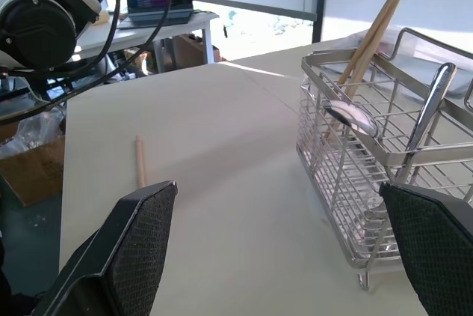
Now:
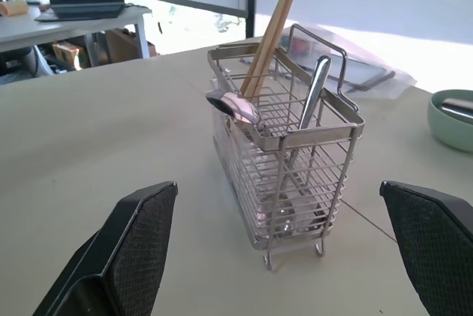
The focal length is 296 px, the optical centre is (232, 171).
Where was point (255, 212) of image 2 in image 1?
[356, 228]
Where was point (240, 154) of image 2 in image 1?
[342, 165]
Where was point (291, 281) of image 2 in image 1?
[393, 306]
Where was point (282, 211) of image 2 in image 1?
[385, 230]
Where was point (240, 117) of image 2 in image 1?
[357, 128]
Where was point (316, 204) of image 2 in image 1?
hidden
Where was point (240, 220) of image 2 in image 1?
[329, 234]
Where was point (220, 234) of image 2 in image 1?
[310, 247]
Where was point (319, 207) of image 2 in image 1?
hidden
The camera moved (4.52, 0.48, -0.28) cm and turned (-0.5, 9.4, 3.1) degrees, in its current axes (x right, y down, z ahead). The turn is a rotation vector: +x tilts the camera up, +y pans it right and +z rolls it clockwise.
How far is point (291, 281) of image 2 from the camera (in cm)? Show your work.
Same point in image 1: (393, 306)
Lens distortion: small
With the camera's turn undone = (393, 306) rotated by (0.5, -9.4, -3.1) degrees = (341, 286)
Parallax in x = 341 − 291 = 50 px
Pixels from centre = 341 − 232 = 109 px
Depth = (focal length × move right − pixels from centre × move ahead) / parallax = (296 × 4.52 − 109 × (-0.28)) / 50 = (1337.92 − (-30.52)) / 50 = 1368.44 / 50 = 27.4 cm
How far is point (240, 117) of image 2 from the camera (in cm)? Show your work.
Same point in image 1: (357, 128)
Lens distortion: small
With the camera's turn undone = (357, 128) rotated by (0.5, -9.4, -3.1) degrees = (301, 123)
Parallax in x = 301 − 240 = 61 px
Pixels from centre = 301 − 232 = 69 px
Depth = (focal length × move right − pixels from centre × move ahead) / parallax = (296 × 4.52 − 69 × (-0.28)) / 61 = (1337.92 − (-19.32)) / 61 = 1357.24 / 61 = 22.2 cm
